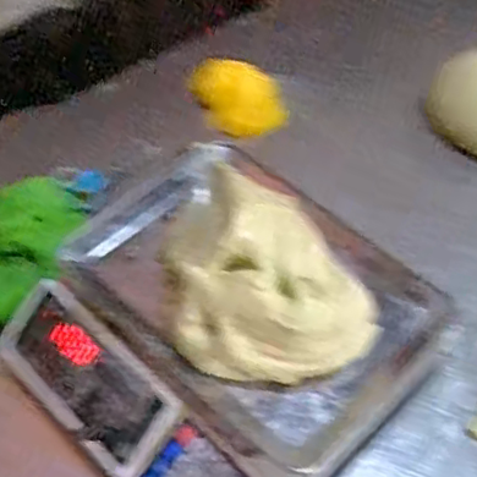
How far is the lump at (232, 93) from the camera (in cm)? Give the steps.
Endpoints: (189, 90), (281, 90)
Actual span: about 12.9 cm
Span in the image = 281 - 189 = 92 px
Focal length: about 740 px
Distance from the camera = focal length * actual span / span in the image = 740 * 12.9 / 92 = 103.8 cm
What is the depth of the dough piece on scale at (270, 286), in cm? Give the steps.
Endpoints: (231, 164), (231, 380)
Actual span: about 19.8 cm
Span in the image = 380 - 164 = 216 px
Distance from the camera = focal length * actual span / span in the image = 740 * 19.8 / 216 = 67.8 cm
